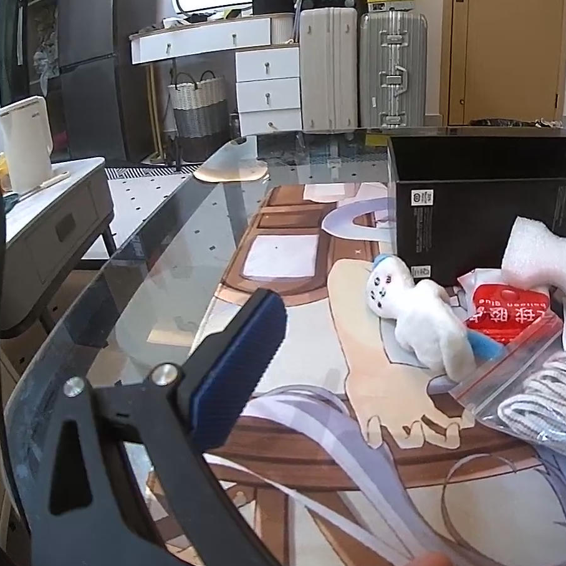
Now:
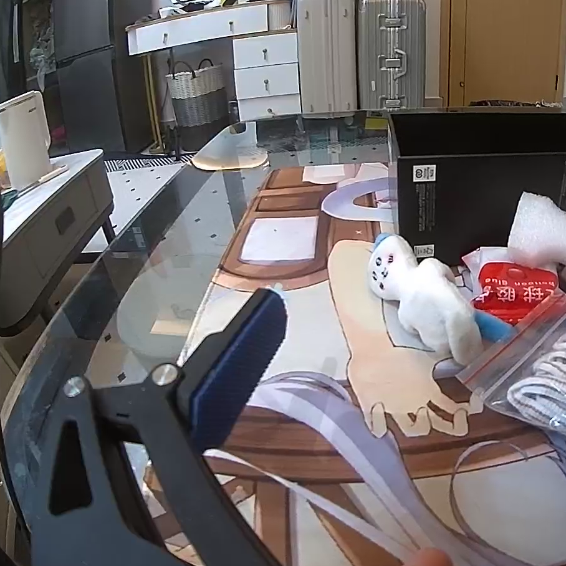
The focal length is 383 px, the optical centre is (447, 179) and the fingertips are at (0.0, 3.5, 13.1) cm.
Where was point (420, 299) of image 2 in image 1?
[416, 318]
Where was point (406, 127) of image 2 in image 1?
[405, 150]
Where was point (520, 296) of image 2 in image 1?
[512, 317]
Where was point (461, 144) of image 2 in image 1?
[459, 167]
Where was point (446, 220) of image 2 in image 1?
[443, 242]
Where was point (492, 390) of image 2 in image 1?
[483, 406]
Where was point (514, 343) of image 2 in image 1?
[505, 362]
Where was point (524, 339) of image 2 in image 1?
[515, 358]
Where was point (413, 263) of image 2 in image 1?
[410, 283]
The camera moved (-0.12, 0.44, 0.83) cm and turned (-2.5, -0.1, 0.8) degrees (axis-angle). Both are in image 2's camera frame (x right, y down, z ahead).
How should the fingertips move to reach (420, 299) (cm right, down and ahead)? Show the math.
Match in image 1: (416, 318)
Lens distortion: small
Corrected for the turn = (416, 318) rotated by (2.5, 0.1, -0.8) degrees = (419, 300)
Shift in x = 419 − 420 = -1 px, too small to triangulate
Depth by eye ≈ 16.9 cm
Right of the camera ≈ -1.3 cm
Down from the camera ≈ 5.4 cm
From the fingertips = (right, down, depth) − fingertips = (-1.3, 5.4, 16.9) − (0.0, 3.5, 13.1) = (-1.3, 1.9, 3.8) cm
If I closed now, would that point be between the fingertips? no
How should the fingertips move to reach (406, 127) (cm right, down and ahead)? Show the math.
Match in image 1: (405, 150)
Lens distortion: small
Corrected for the turn = (405, 150) rotated by (2.5, 0.1, -0.8) degrees = (405, 134)
Shift in y = 134 − 127 = 7 px, too small to triangulate
Depth by eye ≈ 31.7 cm
Right of the camera = (x − centre x) × depth ÷ focal length = (406 − 447) × 31.7 ÷ 383 = -3.4 cm
Down from the camera = (y − centre y) × depth ÷ focal length = (127 − 179) × 31.7 ÷ 383 = -4.3 cm
From the fingertips = (right, down, depth) − fingertips = (-3.4, -4.3, 31.7) − (0.0, 3.5, 13.1) = (-3.4, -7.8, 18.6) cm
If I closed now, would that point be between the fingertips? no
